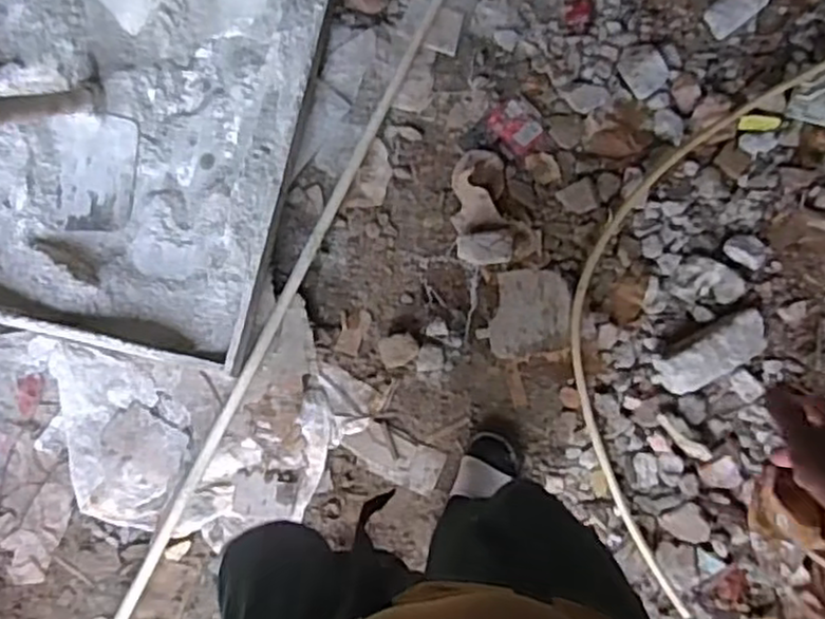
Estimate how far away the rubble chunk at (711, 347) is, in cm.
131.4
